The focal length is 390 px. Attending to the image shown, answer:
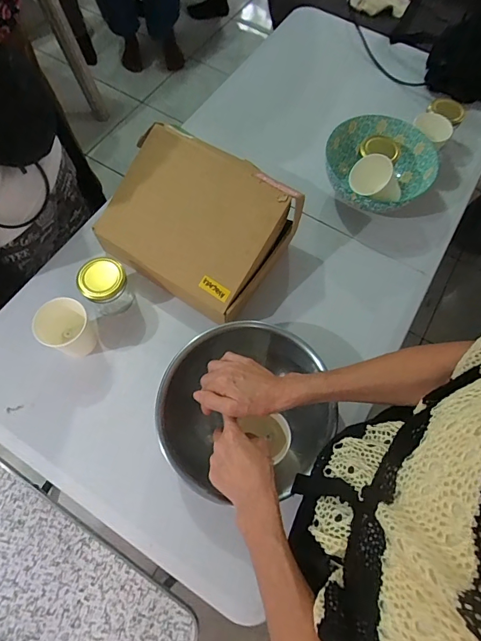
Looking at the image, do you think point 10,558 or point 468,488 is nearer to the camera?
point 468,488

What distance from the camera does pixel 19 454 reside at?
58.3cm

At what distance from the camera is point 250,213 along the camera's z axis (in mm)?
594

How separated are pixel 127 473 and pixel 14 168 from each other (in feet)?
1.623

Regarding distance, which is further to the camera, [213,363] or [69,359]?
[69,359]

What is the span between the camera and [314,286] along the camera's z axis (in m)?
0.680

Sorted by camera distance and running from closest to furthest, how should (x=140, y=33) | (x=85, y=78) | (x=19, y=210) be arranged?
(x=19, y=210) < (x=85, y=78) < (x=140, y=33)

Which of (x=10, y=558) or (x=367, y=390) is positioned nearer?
(x=367, y=390)

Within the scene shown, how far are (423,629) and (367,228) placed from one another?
63.7 cm

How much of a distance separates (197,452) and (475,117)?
914 mm

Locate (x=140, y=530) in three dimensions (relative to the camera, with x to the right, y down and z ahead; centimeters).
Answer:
(-13.5, 28.3, 55.4)

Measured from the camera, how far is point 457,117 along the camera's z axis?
0.752 meters

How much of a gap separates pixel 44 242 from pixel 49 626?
608mm

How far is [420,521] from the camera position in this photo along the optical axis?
27.3cm

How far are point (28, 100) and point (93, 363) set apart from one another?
1.445 feet

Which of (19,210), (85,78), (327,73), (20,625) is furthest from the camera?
(85,78)

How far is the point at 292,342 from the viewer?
58.3 cm

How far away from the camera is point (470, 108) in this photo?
84.3 centimetres

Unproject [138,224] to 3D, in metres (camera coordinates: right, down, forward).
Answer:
(-0.159, -0.151, 0.609)

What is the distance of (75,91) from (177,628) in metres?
2.047

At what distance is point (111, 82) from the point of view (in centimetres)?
181.7

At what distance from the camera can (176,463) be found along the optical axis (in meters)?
0.510

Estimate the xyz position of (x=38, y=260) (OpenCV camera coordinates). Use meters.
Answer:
(-0.393, -0.119, 0.770)
